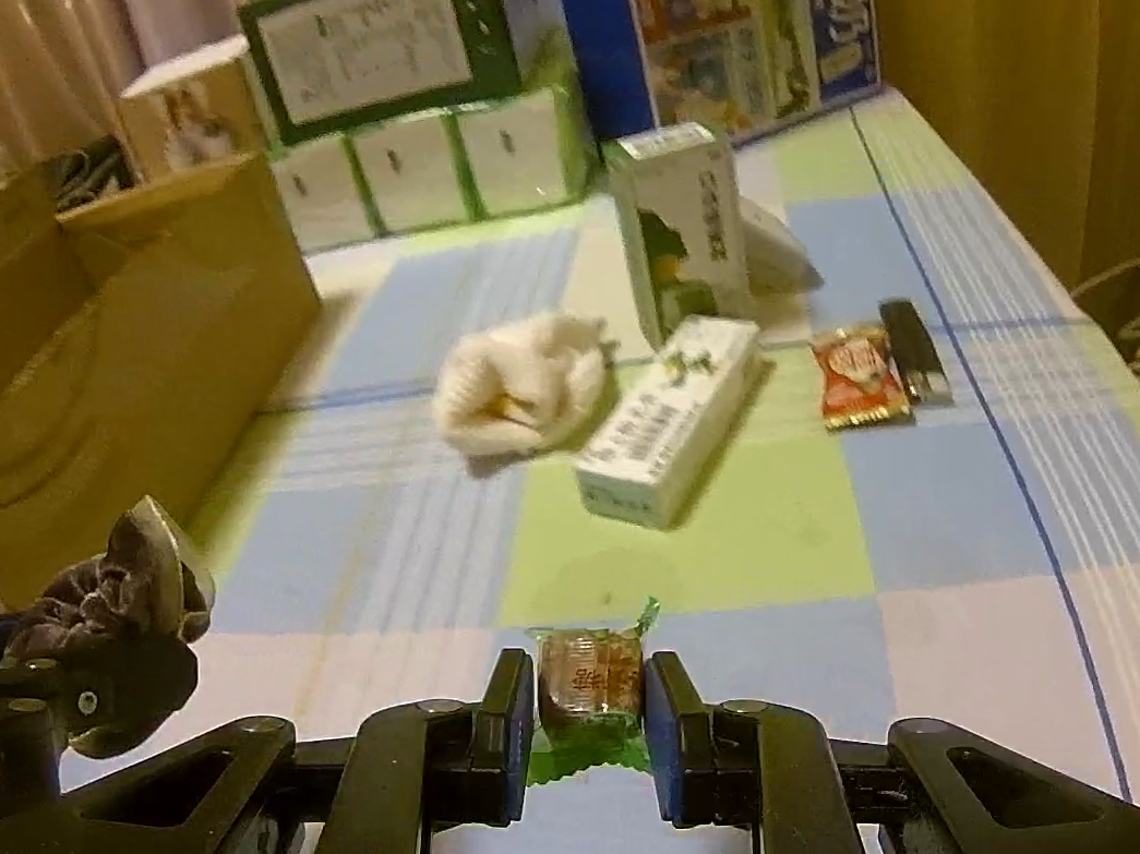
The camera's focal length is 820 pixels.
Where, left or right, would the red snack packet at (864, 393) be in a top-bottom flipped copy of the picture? right
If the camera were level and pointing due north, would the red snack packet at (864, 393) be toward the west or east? east
